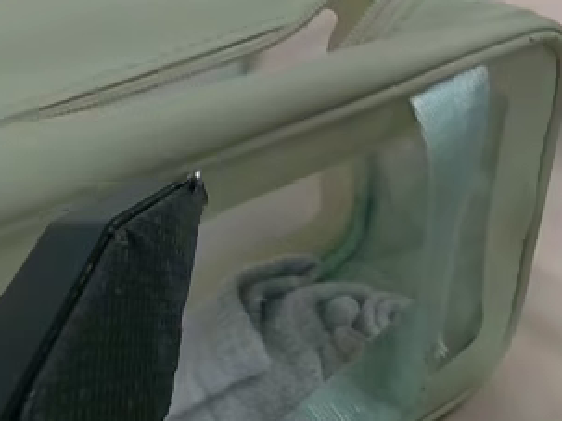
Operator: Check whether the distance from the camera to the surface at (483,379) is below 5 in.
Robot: no
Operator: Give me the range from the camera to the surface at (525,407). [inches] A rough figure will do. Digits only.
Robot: 10
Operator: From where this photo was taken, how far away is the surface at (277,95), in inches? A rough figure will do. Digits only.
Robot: 6
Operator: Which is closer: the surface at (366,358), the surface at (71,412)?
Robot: surface at (71,412)
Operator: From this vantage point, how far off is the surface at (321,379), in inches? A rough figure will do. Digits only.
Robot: 9
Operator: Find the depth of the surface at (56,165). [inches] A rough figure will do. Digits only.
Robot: 5
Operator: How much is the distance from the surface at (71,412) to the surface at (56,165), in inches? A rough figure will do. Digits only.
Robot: 3
